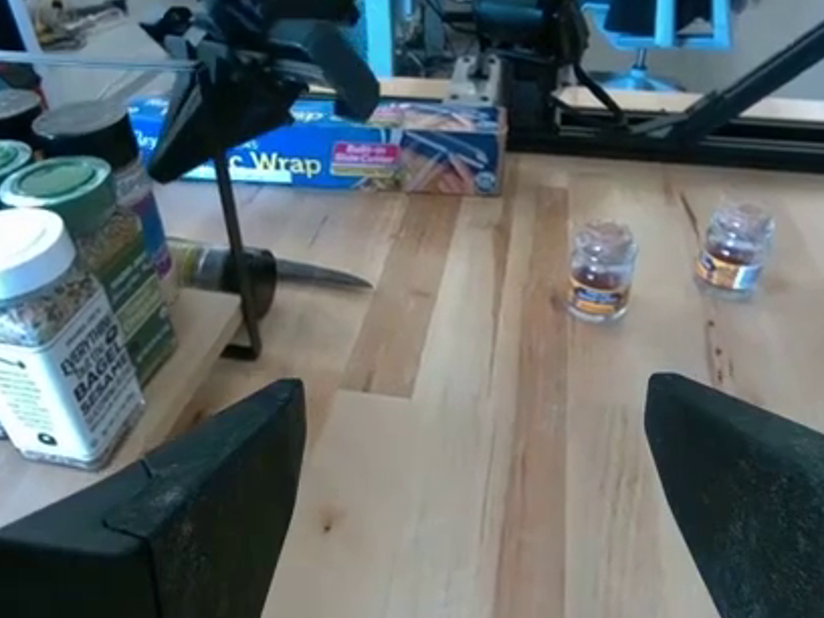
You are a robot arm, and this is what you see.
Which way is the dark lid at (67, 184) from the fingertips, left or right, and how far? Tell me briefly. It comes to 155 millimeters to the left.
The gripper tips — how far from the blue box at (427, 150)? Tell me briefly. Approximately 450 millimeters.
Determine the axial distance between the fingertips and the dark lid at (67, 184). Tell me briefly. 175 millimeters ahead.
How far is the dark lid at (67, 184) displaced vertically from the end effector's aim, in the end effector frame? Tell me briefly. I'd say 4 millimeters up.
